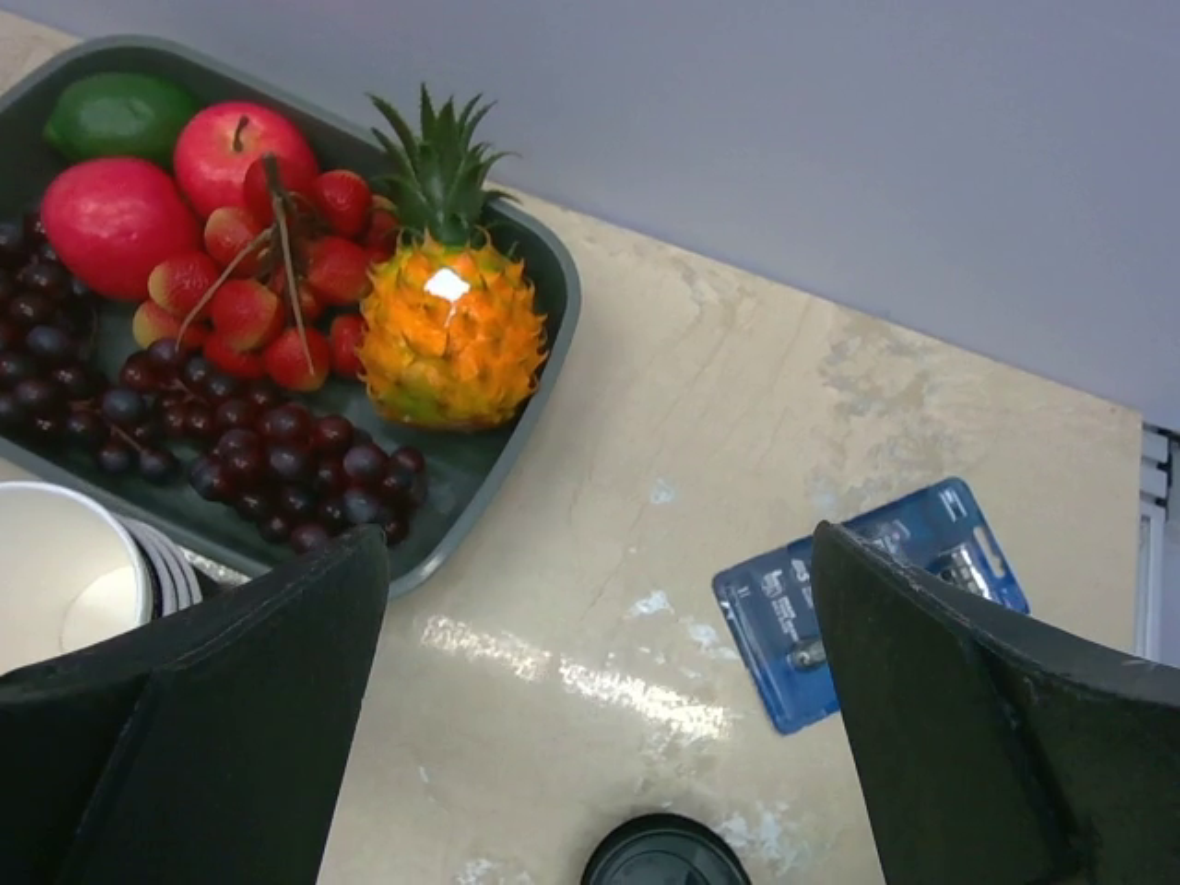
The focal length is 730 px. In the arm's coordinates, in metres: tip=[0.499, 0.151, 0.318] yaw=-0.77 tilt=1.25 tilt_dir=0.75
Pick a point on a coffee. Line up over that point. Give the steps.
Coffee: pixel (666, 858)
Where the gripper would land: (525, 666)
Error right in the picture ≈ 0.076 m
Error up in the picture ≈ -0.099 m
Picture right, in the arm's axes = (cos(yaw), sin(yaw)) = (cos(-0.77), sin(-0.77)) = (0.718, -0.696)
Picture up, in the arm's axes = (-sin(yaw), cos(yaw)) = (0.696, 0.718)
Move = error right × picture right + error up × picture up = 0.076 × (0.718, -0.696) + (-0.099) × (0.696, 0.718) = (-0.014, -0.124) m
Target = tip + move = (0.499, 0.151) + (-0.014, -0.124) = (0.485, 0.027) m
Length of the move = √((-0.014)² + (-0.124)²) = 0.125 m
Lined up already (within 0.02 m)? 0.125 ≥ 0.02, so no
